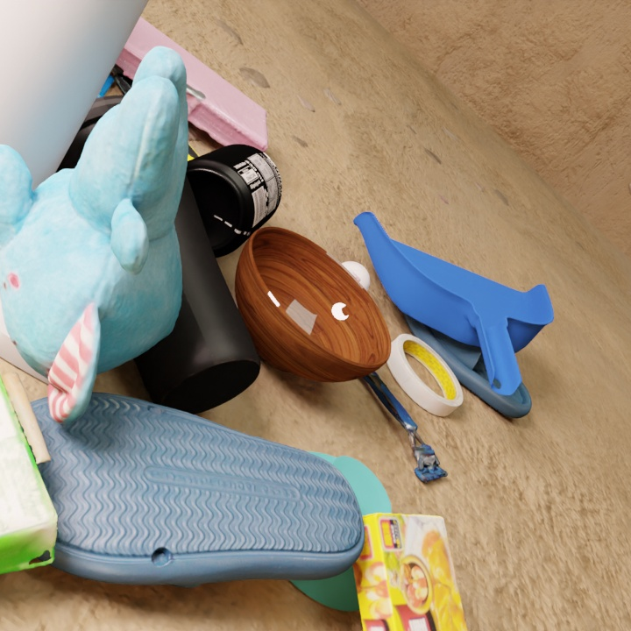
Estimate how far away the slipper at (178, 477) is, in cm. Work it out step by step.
Opposite edges: (46, 488), (353, 490)
Physical size across the view ≈ 16.5 cm
Size in pixels = sqrt((353 - 46)^2 + (490 - 488)^2) = 307 px
Focal length ≈ 800 px
Depth = focal length * physical size / size in pixels = 800 * 16.5 / 307 = 43.0 cm
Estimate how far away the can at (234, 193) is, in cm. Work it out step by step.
Opposite edges: (206, 153), (239, 247)
Physical size across the view ≈ 8.6 cm
Size in pixels = sqrt((239 - 206)^2 + (247 - 153)^2) = 100 px
Depth = focal length * physical size / size in pixels = 800 * 8.6 / 100 = 68.8 cm
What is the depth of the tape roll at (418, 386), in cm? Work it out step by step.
Opposite edges: (392, 340), (454, 410)
Physical size across the view ≈ 9.6 cm
Size in pixels = sqrt((454 - 392)^2 + (410 - 340)^2) = 94 px
Depth = focal length * physical size / size in pixels = 800 * 9.6 / 94 = 81.7 cm
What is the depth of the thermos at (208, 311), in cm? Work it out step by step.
Opposite edges: (94, 102), (215, 408)
Physical size across the view ≈ 22.5 cm
Size in pixels = sqrt((215 - 94)^2 + (408 - 102)^2) = 329 px
Depth = focal length * physical size / size in pixels = 800 * 22.5 / 329 = 54.7 cm
